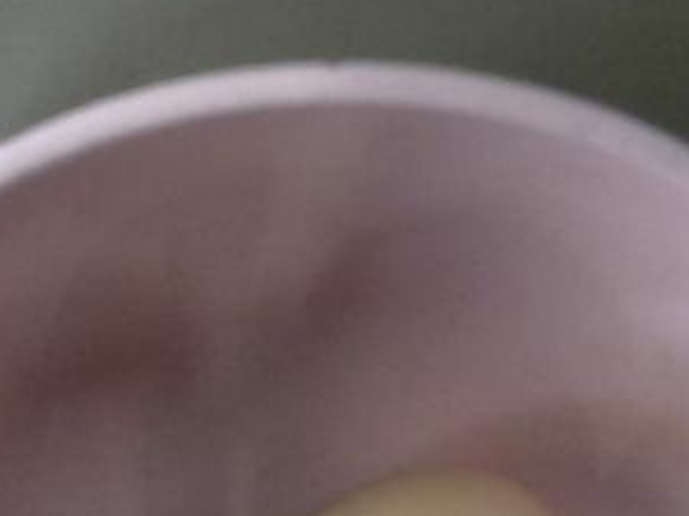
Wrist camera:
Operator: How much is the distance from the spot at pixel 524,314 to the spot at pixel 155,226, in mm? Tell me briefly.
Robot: Just about 49 millimetres.
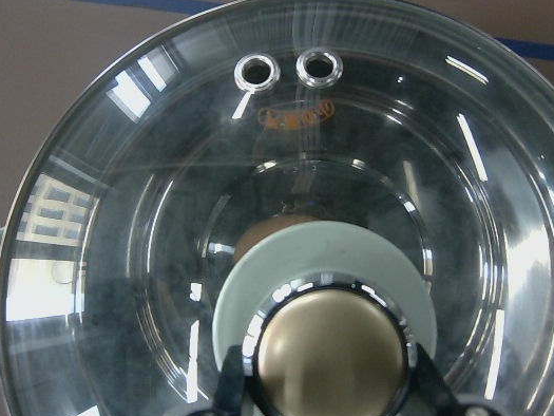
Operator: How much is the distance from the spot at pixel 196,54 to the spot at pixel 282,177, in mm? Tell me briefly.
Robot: Just about 79 millimetres.
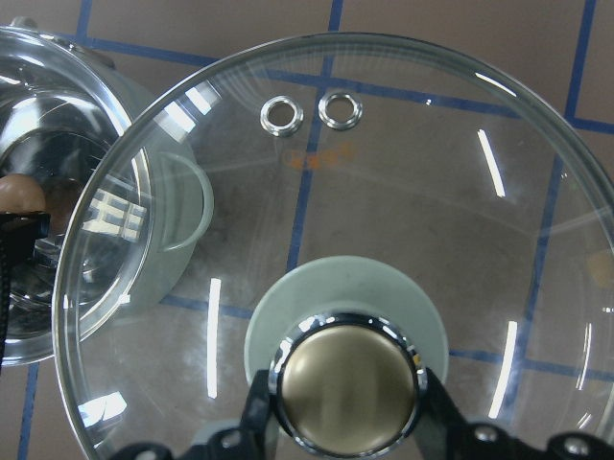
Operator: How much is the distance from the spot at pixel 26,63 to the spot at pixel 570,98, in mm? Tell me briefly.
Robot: Just about 463 millimetres.
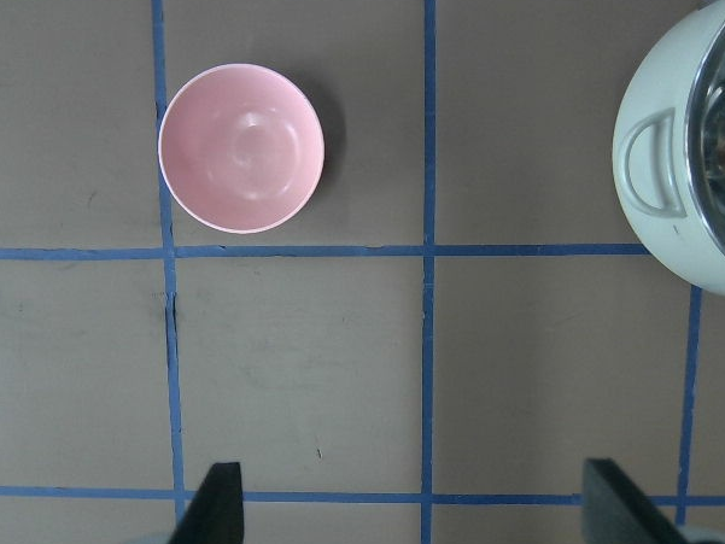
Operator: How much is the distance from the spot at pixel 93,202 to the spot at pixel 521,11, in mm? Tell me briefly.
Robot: Just about 419 millimetres.
